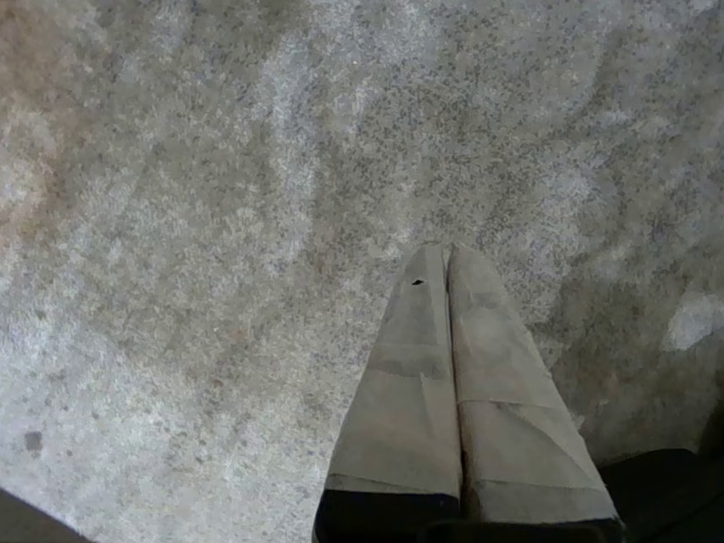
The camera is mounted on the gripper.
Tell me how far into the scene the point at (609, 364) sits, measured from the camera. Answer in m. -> About 0.499 m.
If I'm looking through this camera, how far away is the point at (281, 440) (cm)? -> I'd estimate 54.0 cm.
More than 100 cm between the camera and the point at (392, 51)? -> nope
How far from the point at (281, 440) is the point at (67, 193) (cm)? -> Straight line: 30.1 cm.
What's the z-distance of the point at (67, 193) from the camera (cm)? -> Around 50.6 cm.
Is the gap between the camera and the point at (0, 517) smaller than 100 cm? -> yep
